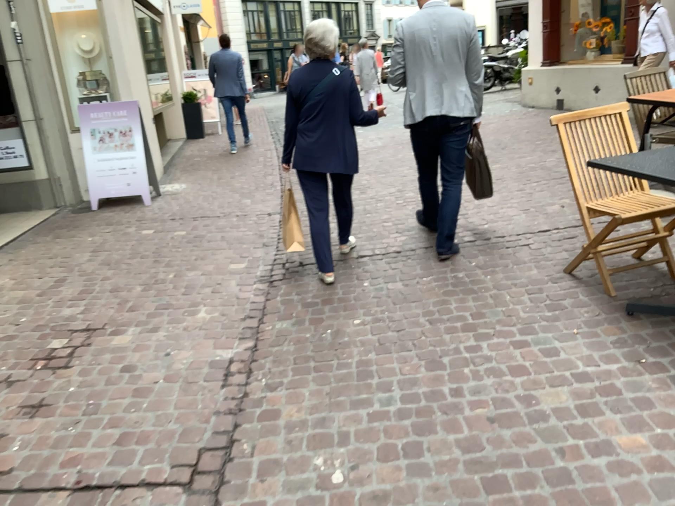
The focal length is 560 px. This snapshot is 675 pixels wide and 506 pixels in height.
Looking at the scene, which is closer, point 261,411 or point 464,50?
point 261,411

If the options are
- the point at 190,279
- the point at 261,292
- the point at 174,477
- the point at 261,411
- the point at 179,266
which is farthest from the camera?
the point at 179,266

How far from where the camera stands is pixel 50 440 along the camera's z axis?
7.67 feet

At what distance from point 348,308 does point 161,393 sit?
1150 mm

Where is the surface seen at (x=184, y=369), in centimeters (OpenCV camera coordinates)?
(-74, 58, 281)

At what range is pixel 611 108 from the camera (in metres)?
3.19

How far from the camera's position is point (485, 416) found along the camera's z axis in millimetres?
2170

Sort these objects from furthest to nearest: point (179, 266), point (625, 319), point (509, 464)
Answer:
point (179, 266)
point (625, 319)
point (509, 464)

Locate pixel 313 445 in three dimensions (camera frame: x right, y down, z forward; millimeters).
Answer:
(-69, 739, 2158)

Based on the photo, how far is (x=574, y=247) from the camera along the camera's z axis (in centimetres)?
359

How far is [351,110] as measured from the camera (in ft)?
11.5

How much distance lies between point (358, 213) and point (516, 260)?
175 cm

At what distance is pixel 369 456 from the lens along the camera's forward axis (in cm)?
206

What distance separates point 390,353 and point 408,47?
6.20 feet

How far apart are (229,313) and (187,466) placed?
133cm

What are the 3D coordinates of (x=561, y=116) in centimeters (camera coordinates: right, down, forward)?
(127, -76, 310)

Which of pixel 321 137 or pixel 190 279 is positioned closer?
pixel 321 137

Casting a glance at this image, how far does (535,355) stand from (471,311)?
0.53 meters

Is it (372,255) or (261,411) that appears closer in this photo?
(261,411)

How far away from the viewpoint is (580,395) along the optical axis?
2.21 meters

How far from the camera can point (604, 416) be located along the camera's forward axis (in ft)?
6.83

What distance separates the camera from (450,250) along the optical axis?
12.2 feet

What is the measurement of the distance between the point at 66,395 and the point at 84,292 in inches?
52.1
